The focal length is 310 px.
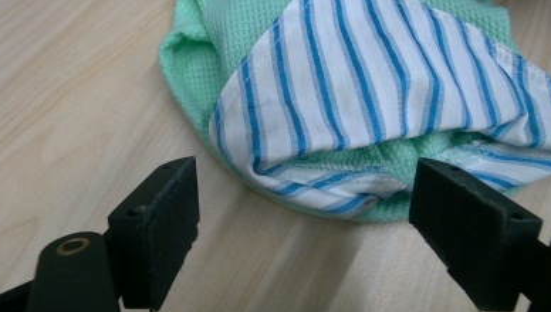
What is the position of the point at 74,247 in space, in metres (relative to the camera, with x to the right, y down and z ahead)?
(-0.041, 0.019, 0.063)

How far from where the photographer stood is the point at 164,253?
0.234 feet

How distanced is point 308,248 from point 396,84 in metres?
0.071

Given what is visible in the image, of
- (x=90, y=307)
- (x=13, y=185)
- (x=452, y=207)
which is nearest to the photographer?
(x=90, y=307)

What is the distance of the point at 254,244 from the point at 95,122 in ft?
0.288

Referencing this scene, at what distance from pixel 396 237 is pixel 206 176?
84 mm

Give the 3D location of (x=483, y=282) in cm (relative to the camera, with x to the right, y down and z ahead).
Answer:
(4.7, 2.9, 6.9)

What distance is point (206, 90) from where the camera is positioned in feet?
0.454

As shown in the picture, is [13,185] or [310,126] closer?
[310,126]

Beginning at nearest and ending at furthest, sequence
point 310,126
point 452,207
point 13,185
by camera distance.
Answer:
point 452,207 < point 310,126 < point 13,185

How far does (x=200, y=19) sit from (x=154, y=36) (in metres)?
0.026

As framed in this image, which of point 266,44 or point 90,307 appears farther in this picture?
point 266,44

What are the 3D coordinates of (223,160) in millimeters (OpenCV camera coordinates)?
(-21, 2, 128)

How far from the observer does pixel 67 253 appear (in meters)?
0.061

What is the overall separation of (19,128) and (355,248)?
0.152m

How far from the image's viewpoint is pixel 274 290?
0.389ft

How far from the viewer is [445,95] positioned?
105mm

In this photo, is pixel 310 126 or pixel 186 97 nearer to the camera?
pixel 310 126

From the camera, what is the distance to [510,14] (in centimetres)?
17.5

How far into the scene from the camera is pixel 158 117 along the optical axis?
0.456 ft

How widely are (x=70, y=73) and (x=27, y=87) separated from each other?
1.9 centimetres

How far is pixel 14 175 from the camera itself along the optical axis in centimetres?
12.6

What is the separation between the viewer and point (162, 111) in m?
0.140
